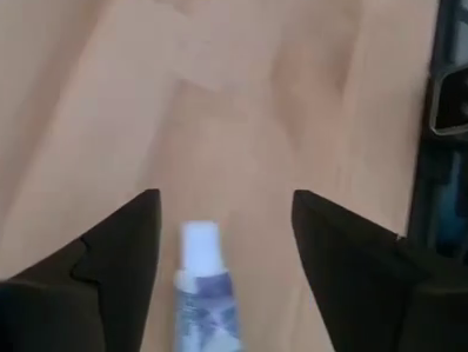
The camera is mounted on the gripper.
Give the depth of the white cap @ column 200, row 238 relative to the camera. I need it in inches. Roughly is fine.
Roughly 6in.
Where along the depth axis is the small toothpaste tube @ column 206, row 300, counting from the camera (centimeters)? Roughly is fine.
Roughly 16cm.
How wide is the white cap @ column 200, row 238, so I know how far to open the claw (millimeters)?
About 17mm.
